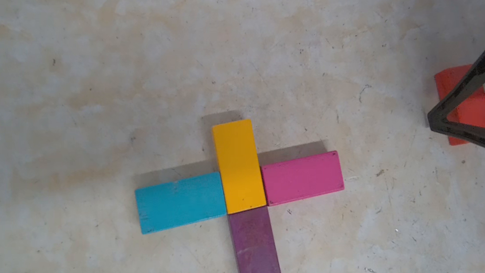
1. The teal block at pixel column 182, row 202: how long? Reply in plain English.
The physical length of the teal block at pixel column 182, row 202 comes to roughly 5.9cm.
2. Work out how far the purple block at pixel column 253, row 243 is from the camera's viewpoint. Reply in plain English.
Relative to the camera, the purple block at pixel column 253, row 243 sits at a depth of 20.9cm.
